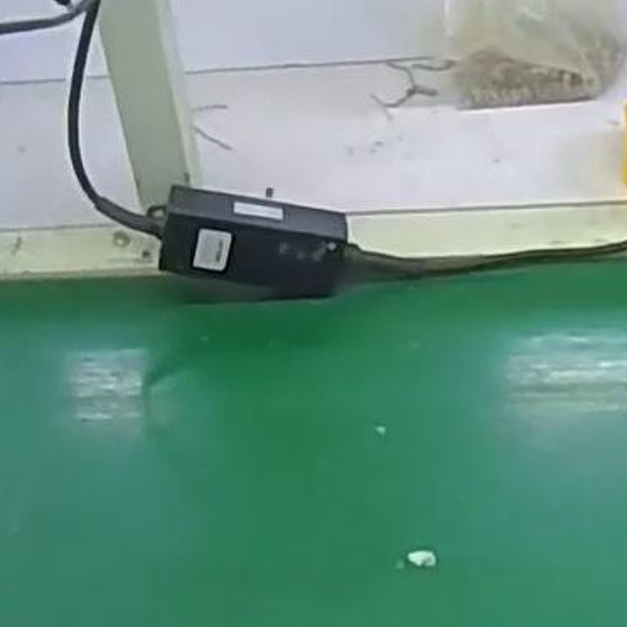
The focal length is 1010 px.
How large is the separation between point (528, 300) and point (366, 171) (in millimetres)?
167

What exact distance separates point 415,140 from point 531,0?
13.8 centimetres

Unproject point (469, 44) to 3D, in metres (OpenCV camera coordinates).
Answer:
(0.120, -0.207, 0.762)

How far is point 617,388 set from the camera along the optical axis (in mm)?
585

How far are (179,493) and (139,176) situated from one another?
0.21 meters

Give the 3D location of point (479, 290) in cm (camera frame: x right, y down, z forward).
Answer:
(10.9, -1.6, 66.6)

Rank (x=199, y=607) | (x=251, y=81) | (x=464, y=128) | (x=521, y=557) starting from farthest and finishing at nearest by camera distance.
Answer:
(x=251, y=81)
(x=464, y=128)
(x=521, y=557)
(x=199, y=607)

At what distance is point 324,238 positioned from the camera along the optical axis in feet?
2.06

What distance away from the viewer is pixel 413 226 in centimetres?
66.7

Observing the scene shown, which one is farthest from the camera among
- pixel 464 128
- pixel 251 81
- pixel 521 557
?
pixel 251 81

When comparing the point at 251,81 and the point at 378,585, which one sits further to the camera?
the point at 251,81

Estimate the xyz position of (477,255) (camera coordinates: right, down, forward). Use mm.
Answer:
(110, -39, 675)

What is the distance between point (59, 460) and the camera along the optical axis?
563 millimetres

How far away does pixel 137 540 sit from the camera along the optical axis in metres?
0.55

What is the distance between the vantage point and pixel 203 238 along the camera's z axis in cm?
62.0

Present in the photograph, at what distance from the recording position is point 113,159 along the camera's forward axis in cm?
62.3

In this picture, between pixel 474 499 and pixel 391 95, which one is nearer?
pixel 474 499

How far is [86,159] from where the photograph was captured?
1.982 feet

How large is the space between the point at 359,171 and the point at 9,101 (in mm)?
333

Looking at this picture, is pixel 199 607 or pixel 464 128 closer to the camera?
pixel 199 607

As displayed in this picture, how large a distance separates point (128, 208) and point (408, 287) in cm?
19.1

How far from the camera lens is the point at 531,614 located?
58.7 centimetres
